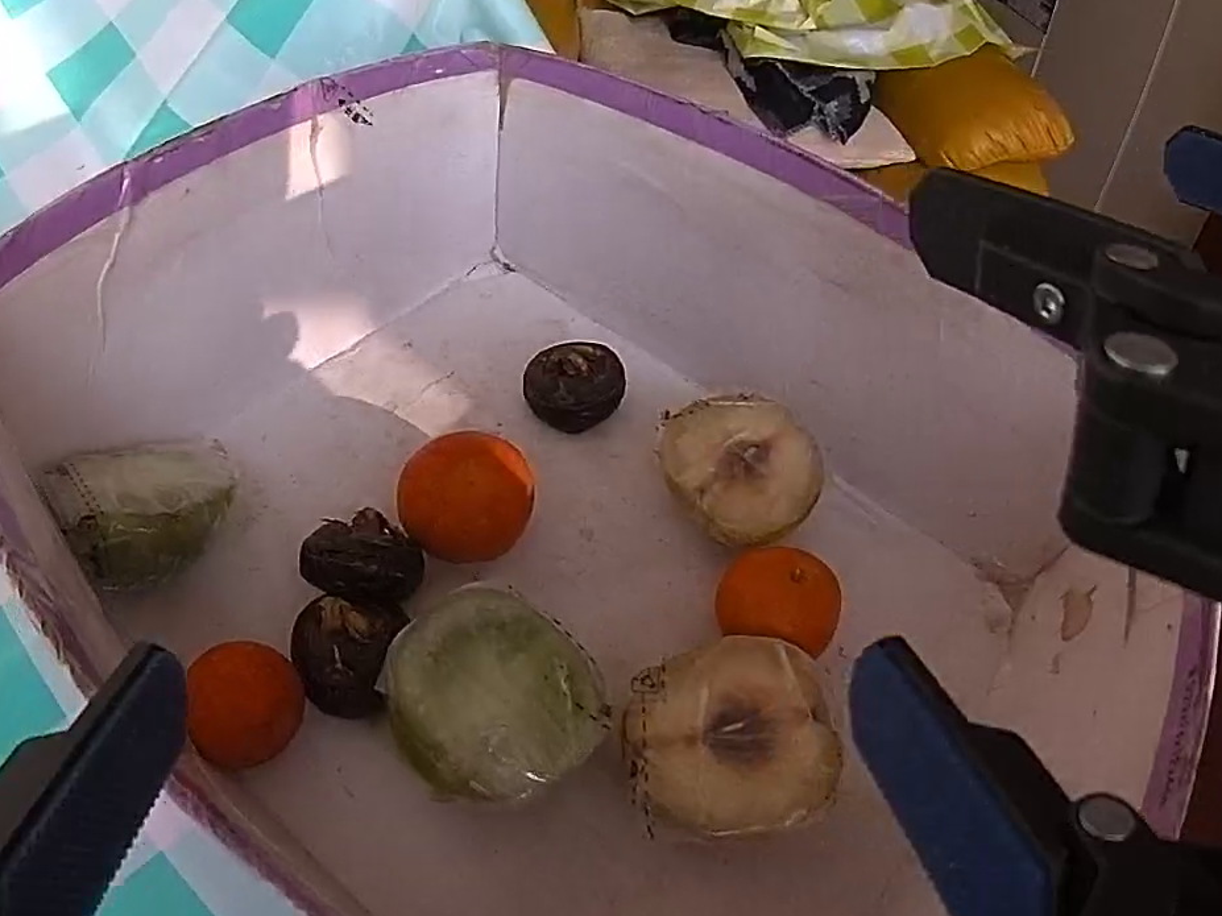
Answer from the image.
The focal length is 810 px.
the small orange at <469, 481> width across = 0.04 metres
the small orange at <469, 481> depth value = 0.25 metres
